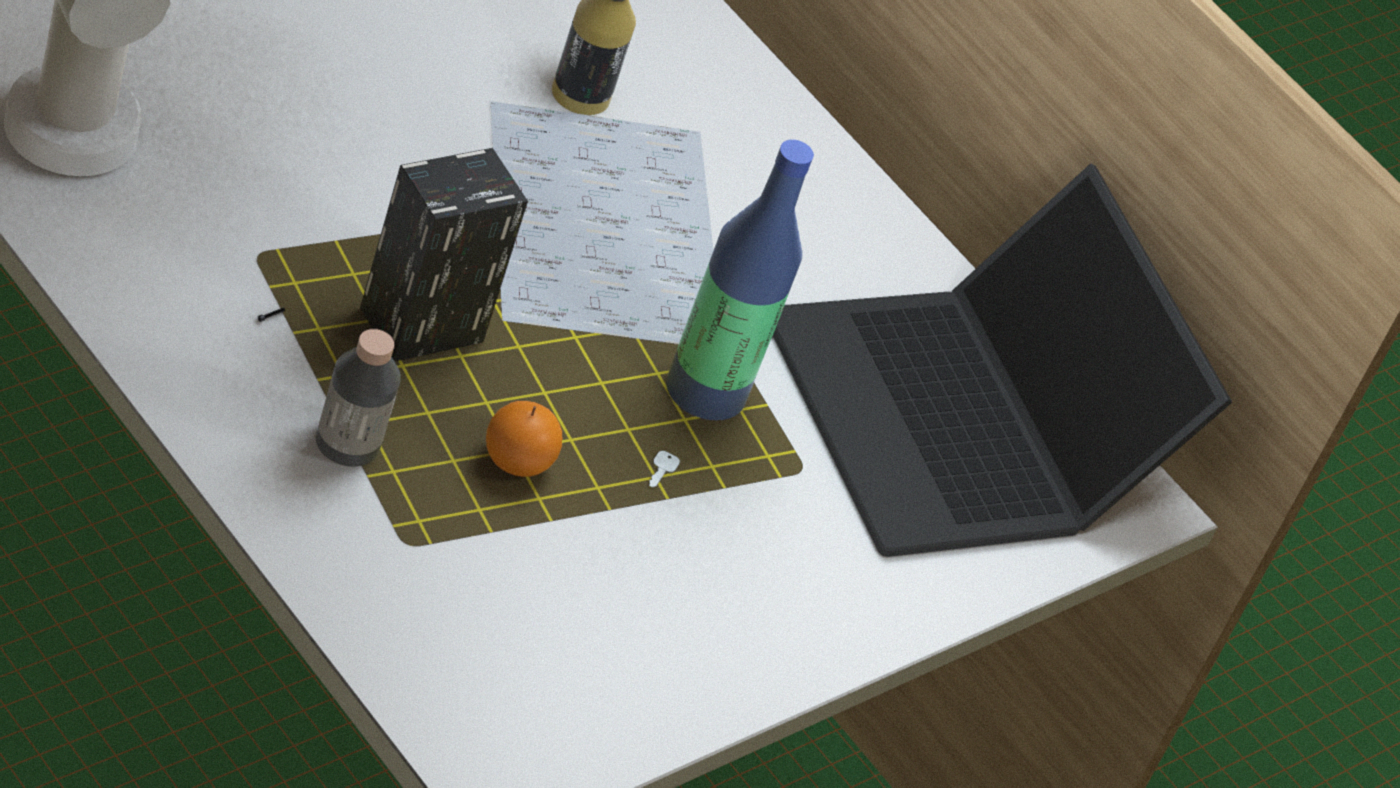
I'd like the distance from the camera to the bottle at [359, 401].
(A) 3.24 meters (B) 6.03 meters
(A)
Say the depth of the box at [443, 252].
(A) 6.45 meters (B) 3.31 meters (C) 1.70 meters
(B)
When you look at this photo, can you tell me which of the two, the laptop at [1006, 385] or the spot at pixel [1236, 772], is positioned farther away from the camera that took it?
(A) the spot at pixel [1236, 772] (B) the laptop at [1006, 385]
(A)
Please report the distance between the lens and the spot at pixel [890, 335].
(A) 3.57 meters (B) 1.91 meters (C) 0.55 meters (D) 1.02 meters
(A)
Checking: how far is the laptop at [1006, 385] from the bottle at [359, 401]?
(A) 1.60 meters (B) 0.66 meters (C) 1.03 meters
(B)
